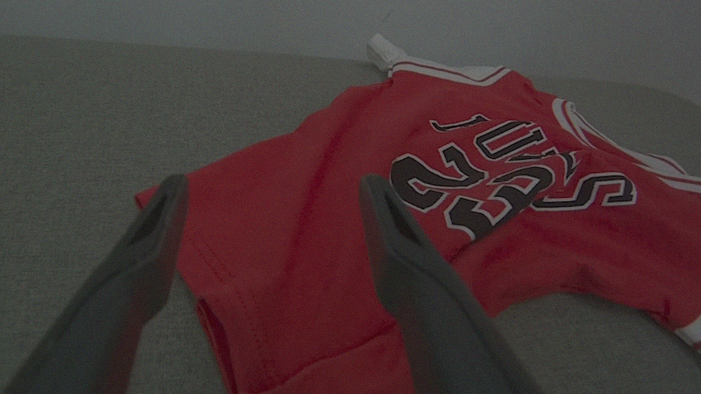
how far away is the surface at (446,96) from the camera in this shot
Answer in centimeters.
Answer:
Around 35.8 cm.
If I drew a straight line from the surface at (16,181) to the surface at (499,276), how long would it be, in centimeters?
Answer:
The distance is about 25.0 cm.
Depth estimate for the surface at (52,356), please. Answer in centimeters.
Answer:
Estimated at 5.8 cm.
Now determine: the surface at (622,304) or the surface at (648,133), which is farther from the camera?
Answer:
I'd go with the surface at (648,133).
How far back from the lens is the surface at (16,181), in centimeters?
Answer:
19.4 cm or so.
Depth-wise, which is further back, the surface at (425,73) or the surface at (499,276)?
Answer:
Probably the surface at (425,73).
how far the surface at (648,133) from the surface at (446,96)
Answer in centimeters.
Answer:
About 22.7 cm, straight-line.
